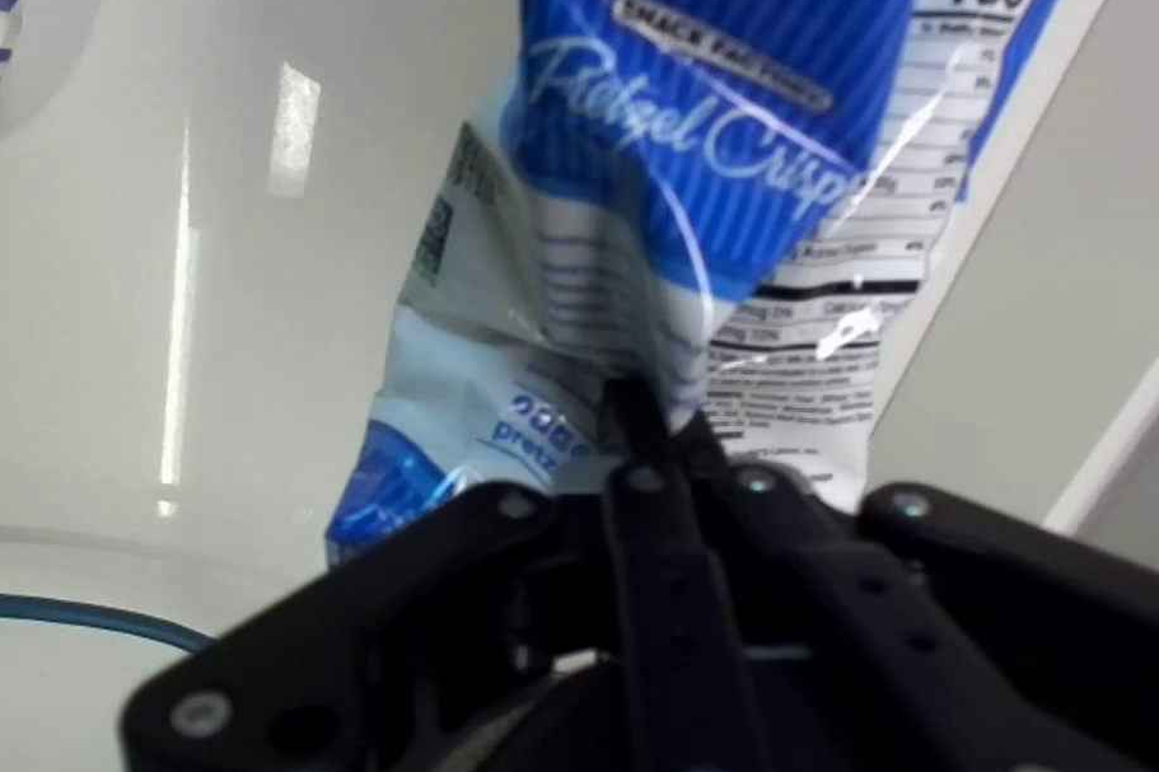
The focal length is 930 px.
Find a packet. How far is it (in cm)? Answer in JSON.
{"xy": [701, 190], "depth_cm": 12.0}
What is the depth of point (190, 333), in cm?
35.1
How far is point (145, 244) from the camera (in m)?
0.328
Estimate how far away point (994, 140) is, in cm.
40.1
